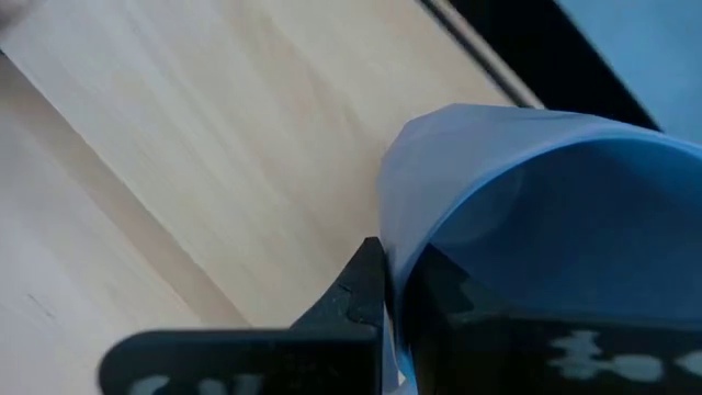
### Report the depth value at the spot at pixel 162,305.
9.4 inches

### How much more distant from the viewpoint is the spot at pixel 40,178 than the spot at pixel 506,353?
7.8 inches

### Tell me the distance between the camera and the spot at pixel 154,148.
7.8 inches

